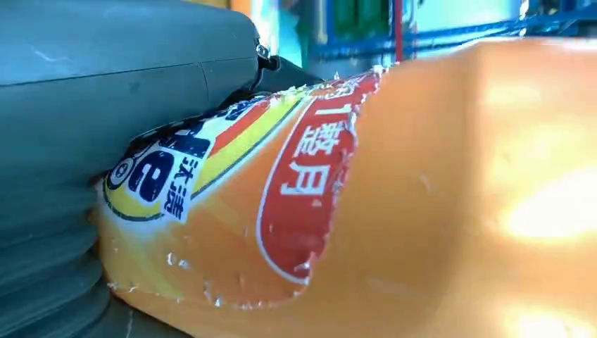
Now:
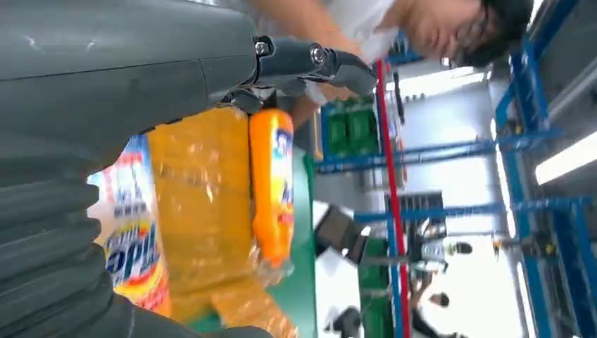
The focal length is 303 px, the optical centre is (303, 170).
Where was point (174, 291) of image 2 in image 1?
hidden
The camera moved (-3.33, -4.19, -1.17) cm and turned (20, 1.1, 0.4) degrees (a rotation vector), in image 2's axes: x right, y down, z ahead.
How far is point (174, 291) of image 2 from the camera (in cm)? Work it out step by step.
Match in image 1: hidden, so can't triangulate
Depth ≈ 36.3 cm
